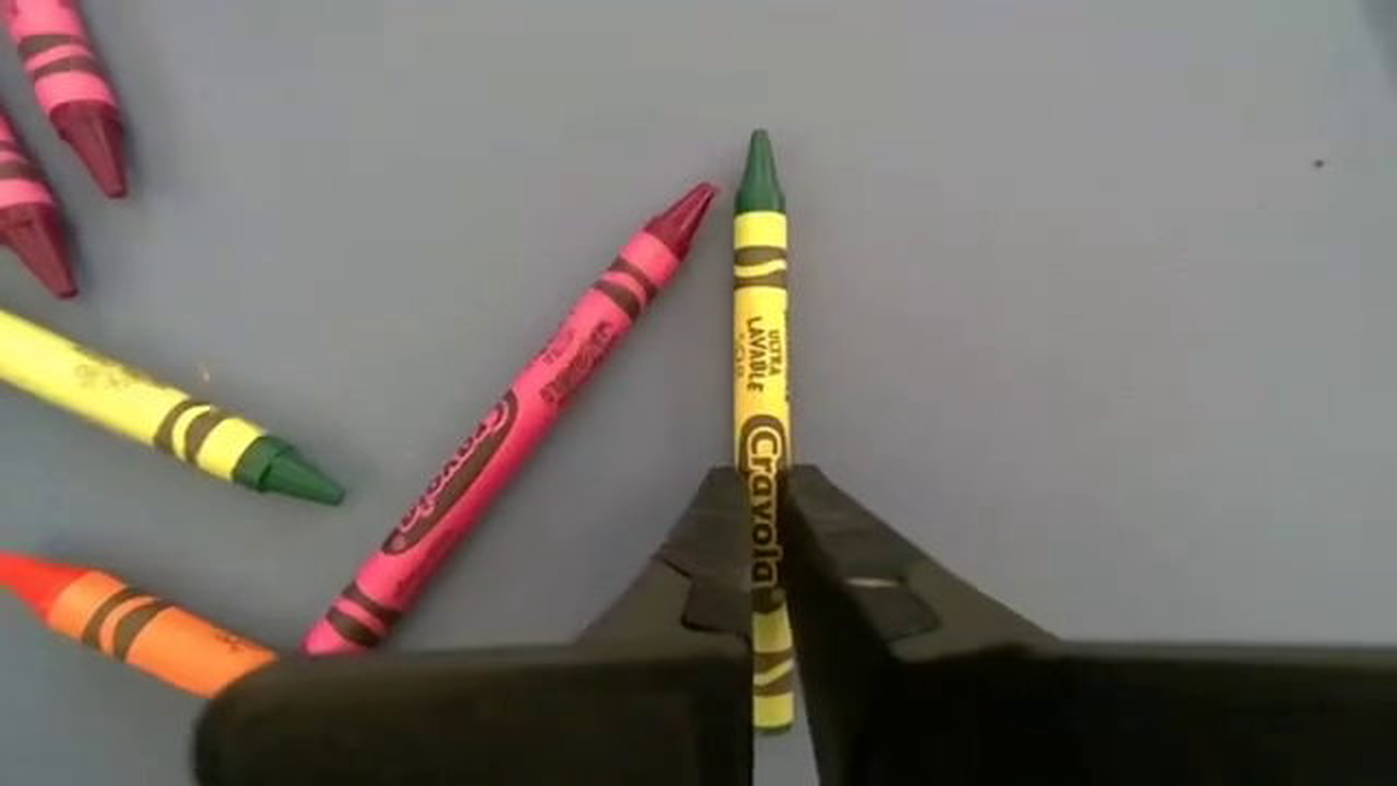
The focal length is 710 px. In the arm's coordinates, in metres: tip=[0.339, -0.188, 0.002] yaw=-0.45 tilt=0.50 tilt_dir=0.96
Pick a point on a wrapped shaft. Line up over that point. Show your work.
Wrapped shaft: at (760, 472)
Spot straight below the gripper: (760, 511)
Offset right in the image ≈ -0.001 m
Offset up in the image ≈ 0.006 m
Image right, in the arm's axes = (cos(yaw), sin(yaw)) = (cos(-0.45), sin(-0.45)) = (0.900, -0.435)
Image up, in the arm's axes = (-sin(yaw), cos(yaw)) = (0.435, 0.900)
Move = offset right · image right + offset up · image up = -0.001 · (0.900, -0.435) + 0.006 · (0.435, 0.900) = (0.002, 0.006) m
Goal = tip + move = (0.339, -0.188) + (0.002, 0.006) = (0.341, -0.182) m
Length of the move = √(0.002² + 0.006²) = 0.006 m
Already lined up (within 0.02 m)? 0.006 < 0.02, so yes
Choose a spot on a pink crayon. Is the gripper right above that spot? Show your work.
Pink crayon: at (514, 437)
Spot straight below the gripper: (760, 511)
Offset right in the image ≈ -0.037 m
Offset up in the image ≈ 0.011 m
Image right, in the arm's axes = (cos(yaw), sin(yaw)) = (cos(-0.45), sin(-0.45)) = (0.900, -0.435)
Image up, in the arm's axes = (-sin(yaw), cos(yaw)) = (0.435, 0.900)
Move = offset right · image right + offset up · image up = -0.037 · (0.900, -0.435) + 0.011 · (0.435, 0.900) = (-0.029, 0.026) m
Goal = tip + move = (0.339, -0.188) + (-0.029, 0.026) = (0.310, -0.162) m
Length of the move = √((-0.029)² + 0.026²) = 0.039 m
Lined up (within 0.02 m)? 0.039 ≥ 0.02, so no
